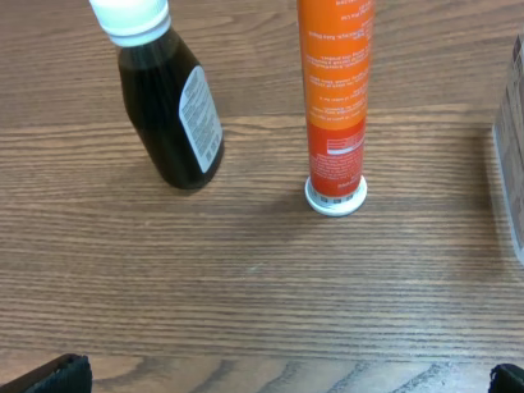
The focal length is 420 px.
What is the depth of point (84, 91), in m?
0.312
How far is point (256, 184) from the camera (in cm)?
24.7
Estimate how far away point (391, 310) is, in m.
0.198
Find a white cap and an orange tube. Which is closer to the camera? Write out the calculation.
White cap: pixel (134, 19), depth: about 16.8 cm
Orange tube: pixel (335, 21), depth: about 13.7 cm
Comparison: 13.7 < 16.8
Closer: orange tube
